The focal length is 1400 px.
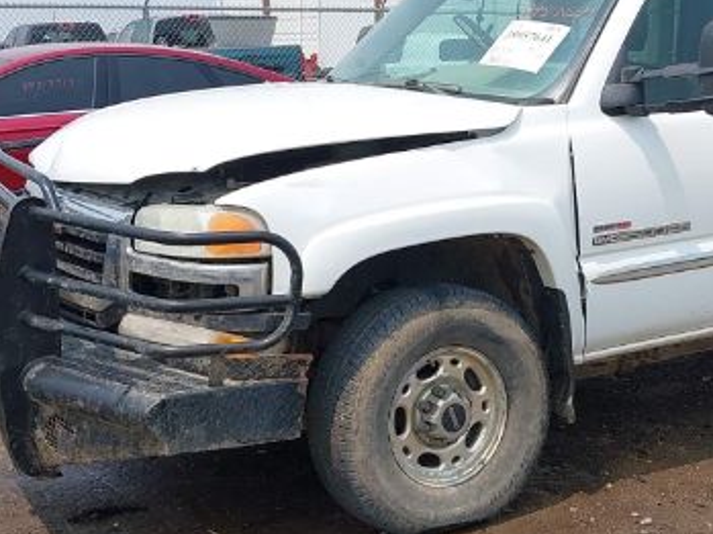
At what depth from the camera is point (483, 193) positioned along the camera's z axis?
4.62 metres

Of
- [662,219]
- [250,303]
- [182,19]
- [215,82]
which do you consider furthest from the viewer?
[182,19]

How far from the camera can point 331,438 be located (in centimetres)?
448

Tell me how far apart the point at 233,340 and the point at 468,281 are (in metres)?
1.01

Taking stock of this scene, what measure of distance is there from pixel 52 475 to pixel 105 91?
663 centimetres

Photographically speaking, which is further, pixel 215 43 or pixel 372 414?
pixel 215 43

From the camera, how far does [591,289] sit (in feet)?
16.0

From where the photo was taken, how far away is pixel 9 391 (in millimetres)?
4519

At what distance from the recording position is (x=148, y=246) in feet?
15.0

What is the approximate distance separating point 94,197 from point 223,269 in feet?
2.36

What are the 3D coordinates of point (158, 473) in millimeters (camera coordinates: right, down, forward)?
(-796, 834, 5727)

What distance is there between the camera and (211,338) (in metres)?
4.41

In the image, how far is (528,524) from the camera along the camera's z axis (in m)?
4.93

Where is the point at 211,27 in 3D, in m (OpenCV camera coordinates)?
(-2.19, -3.63, 21.71)

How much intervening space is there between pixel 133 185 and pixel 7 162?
796mm

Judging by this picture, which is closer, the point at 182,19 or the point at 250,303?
the point at 250,303

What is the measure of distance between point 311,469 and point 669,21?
88.4 inches

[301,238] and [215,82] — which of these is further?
[215,82]

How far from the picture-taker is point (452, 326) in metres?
4.61

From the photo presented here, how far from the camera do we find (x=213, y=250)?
4345mm

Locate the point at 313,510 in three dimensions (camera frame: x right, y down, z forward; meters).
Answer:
(-0.16, 0.90, 5.21)

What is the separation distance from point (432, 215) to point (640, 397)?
2313mm

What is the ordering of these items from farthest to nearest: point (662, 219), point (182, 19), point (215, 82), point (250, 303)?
point (182, 19)
point (215, 82)
point (662, 219)
point (250, 303)
